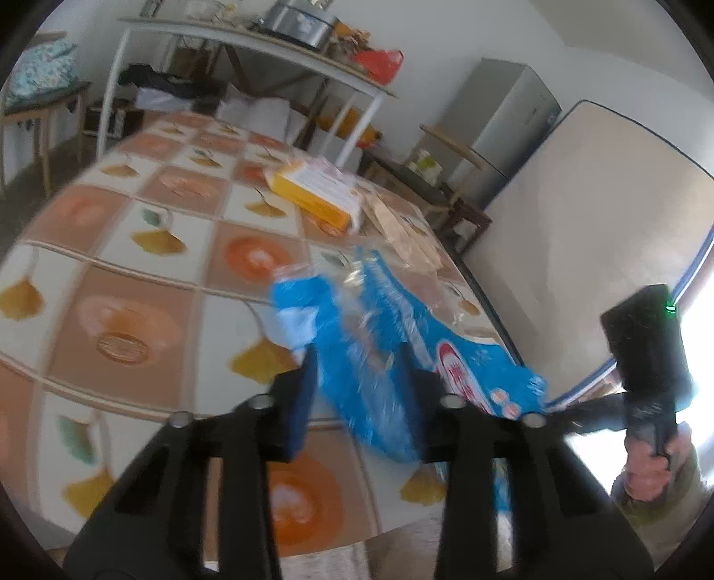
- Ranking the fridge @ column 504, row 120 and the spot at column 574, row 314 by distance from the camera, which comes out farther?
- The fridge @ column 504, row 120.
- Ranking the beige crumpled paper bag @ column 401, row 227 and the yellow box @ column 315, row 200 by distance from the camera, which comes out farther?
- The beige crumpled paper bag.
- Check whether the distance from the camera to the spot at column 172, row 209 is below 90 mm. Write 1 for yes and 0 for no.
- 0
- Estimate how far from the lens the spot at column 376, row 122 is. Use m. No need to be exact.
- Approximately 2.06 m.
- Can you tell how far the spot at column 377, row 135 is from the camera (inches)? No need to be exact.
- Approximately 79 in.
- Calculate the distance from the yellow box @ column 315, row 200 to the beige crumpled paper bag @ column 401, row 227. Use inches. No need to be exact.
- Approximately 5 in.
